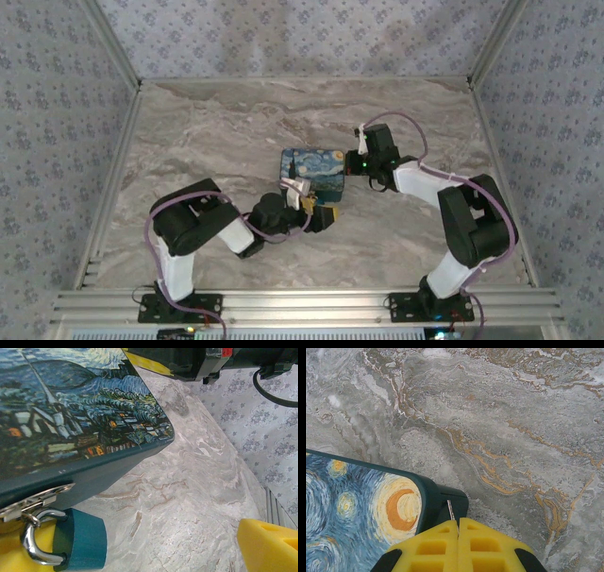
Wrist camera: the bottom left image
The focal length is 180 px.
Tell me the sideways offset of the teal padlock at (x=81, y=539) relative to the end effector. left: 1.2 inches
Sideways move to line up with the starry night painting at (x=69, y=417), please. left: 1.2 inches
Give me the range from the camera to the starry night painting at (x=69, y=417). roughly 2.5 inches
